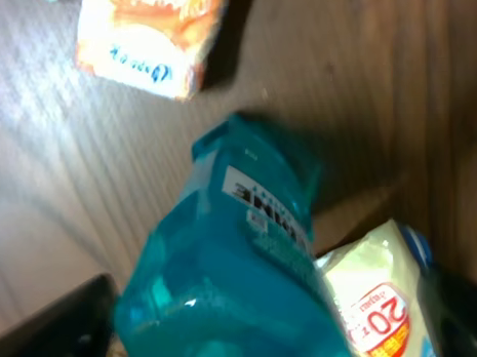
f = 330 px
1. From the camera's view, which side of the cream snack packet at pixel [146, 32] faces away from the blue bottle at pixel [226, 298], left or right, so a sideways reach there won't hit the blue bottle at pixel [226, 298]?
left
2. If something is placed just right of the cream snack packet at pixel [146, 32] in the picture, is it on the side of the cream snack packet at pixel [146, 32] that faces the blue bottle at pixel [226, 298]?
yes
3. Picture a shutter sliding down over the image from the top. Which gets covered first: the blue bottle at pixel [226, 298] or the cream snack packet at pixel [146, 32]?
the cream snack packet
